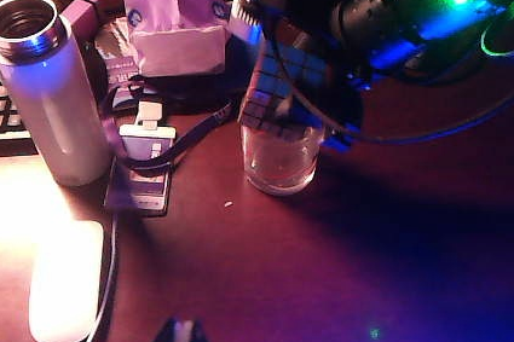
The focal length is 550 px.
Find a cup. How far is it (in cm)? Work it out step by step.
Pixel: (279, 167)
Endpoints: (243, 160), (316, 160)
Size in pixels = 316 - 243 = 73 px
Real size ~ 6.9 cm
Distance = focal length * real size / size in pixels = 550 * 6.9 / 73 = 52.0 cm
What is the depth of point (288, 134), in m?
0.46
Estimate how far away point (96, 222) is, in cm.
52.5
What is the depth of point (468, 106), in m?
0.62
